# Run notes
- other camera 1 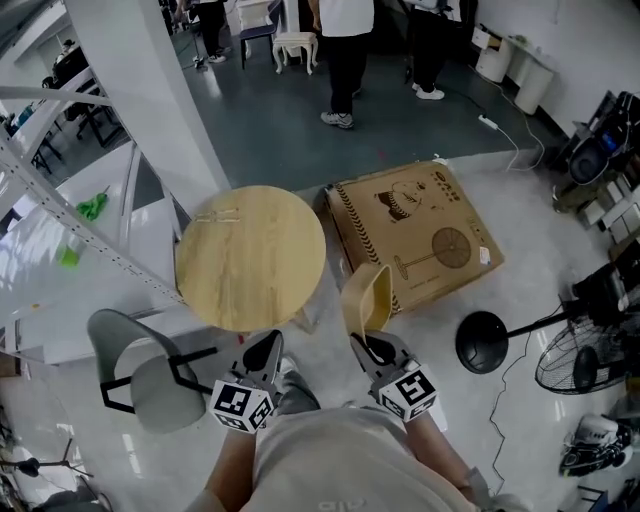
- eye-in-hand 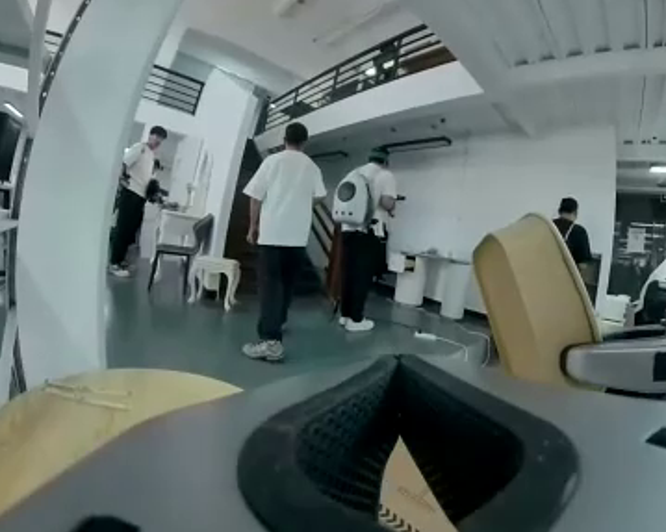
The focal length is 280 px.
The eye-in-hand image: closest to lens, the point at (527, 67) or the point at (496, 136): The point at (527, 67)
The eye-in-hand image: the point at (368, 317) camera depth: 3.09 m
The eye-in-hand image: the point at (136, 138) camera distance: 4.83 m
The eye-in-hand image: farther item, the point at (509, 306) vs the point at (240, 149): The point at (240, 149)
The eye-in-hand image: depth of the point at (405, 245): 4.31 m
